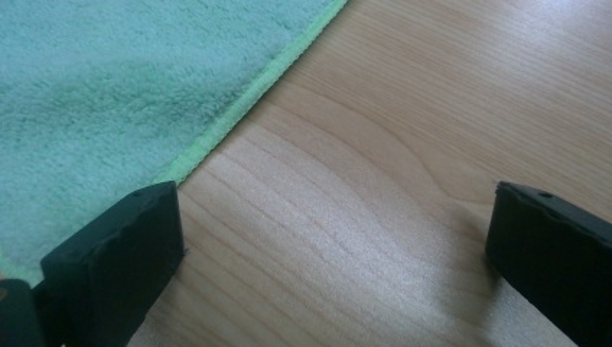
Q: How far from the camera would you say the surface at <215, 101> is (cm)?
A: 11.7 cm
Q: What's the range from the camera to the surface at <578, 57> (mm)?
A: 131 mm
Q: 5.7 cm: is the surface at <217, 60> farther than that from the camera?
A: yes
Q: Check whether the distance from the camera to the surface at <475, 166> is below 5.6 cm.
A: no
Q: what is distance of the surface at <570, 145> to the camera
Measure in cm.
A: 11.3 cm
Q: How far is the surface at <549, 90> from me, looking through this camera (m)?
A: 0.123 m
